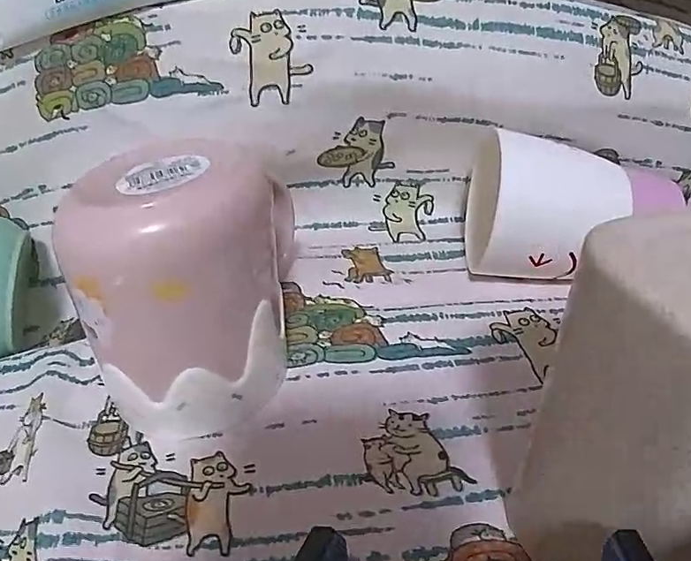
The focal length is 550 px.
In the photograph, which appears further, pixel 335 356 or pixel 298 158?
pixel 298 158

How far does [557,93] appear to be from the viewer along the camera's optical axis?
0.287m

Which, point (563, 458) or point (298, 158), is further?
point (298, 158)

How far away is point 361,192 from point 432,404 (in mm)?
155

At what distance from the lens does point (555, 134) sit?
0.987 feet

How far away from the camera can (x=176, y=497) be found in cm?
17.7

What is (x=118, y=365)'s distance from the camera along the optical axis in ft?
0.605

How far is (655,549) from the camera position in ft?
0.324

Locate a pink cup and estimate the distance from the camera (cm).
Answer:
[174,276], 16.8 cm

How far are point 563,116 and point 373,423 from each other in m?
0.213

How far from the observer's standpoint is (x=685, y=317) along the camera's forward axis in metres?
0.085

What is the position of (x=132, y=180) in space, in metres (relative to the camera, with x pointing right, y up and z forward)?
(-0.076, 0.038, 0.182)

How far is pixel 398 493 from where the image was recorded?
17.4 centimetres

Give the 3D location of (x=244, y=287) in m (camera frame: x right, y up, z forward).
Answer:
(-0.035, -0.002, 0.187)

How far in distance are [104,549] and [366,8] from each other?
267 mm

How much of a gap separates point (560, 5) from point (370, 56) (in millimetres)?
116

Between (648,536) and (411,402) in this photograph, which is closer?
(648,536)

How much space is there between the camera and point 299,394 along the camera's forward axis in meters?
0.218
